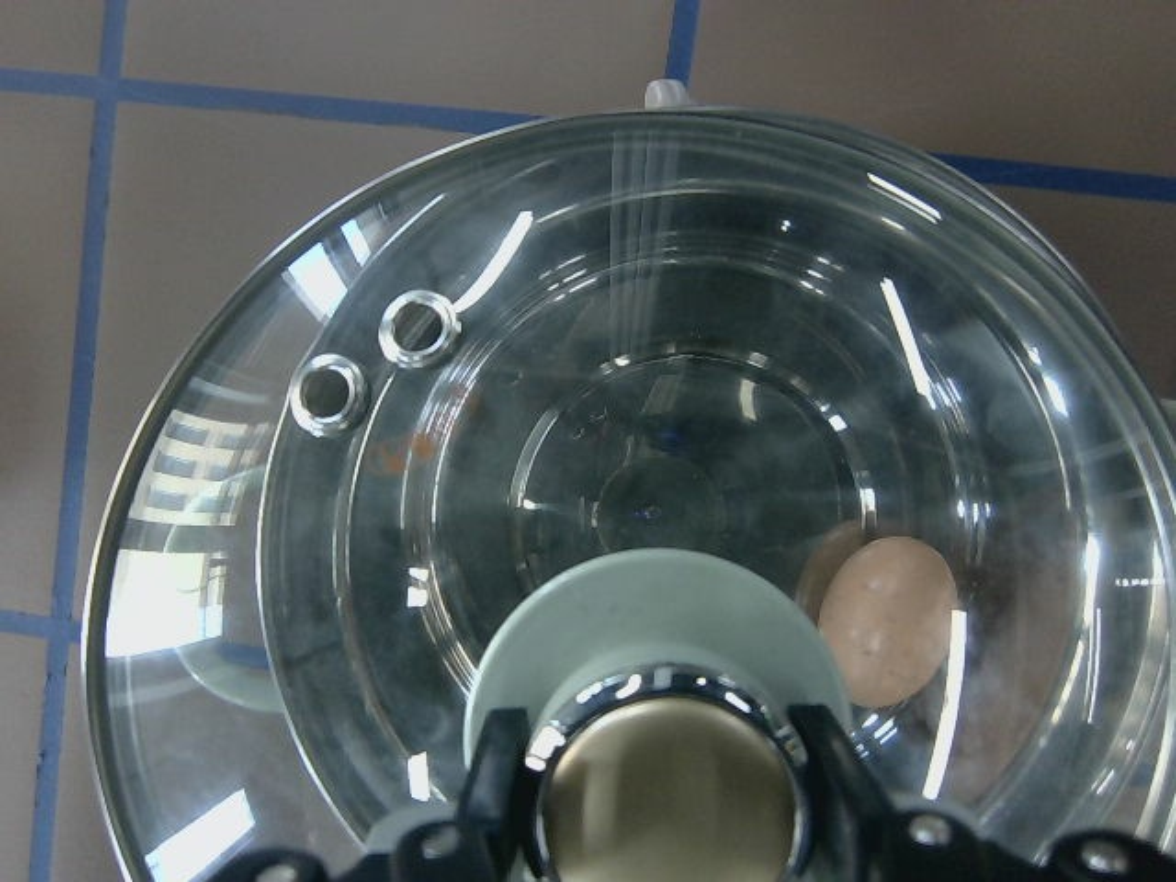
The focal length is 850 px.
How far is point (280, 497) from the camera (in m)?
0.218
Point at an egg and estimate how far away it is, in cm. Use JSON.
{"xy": [884, 620], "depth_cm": 26.4}
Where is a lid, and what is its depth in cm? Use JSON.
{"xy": [451, 421], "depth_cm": 24.7}
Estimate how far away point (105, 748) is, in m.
0.187
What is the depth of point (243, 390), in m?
0.201
